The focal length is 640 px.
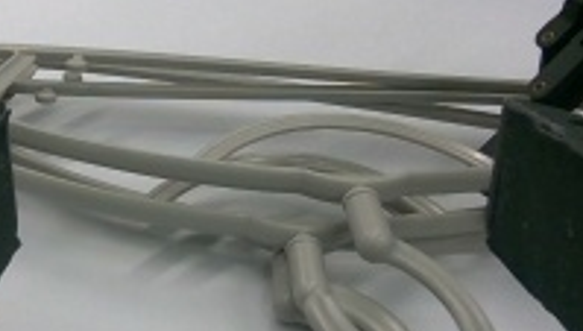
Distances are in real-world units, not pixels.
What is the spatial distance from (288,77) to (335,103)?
0.027 metres

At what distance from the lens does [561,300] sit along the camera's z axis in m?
0.092

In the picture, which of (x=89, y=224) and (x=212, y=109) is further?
(x=212, y=109)

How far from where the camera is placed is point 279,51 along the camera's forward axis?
1.361 ft

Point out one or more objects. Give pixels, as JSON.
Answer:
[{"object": "hangers", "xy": [241, 165]}]

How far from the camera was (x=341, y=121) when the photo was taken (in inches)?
13.08

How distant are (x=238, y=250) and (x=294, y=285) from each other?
47 millimetres

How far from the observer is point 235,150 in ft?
0.992

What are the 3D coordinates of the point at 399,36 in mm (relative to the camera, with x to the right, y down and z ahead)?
(75, -92, 456)

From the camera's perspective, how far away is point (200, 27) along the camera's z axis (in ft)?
1.409

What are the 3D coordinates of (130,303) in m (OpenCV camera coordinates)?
(-0.060, 0.051, 0.237)

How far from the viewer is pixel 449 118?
1.096ft

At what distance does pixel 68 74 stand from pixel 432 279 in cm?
20.0

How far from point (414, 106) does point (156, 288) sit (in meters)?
0.160

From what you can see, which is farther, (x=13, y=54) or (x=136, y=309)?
(x=13, y=54)

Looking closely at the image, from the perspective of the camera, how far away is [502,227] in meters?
0.104

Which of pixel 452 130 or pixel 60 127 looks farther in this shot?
pixel 452 130

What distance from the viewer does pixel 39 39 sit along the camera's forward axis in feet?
1.266
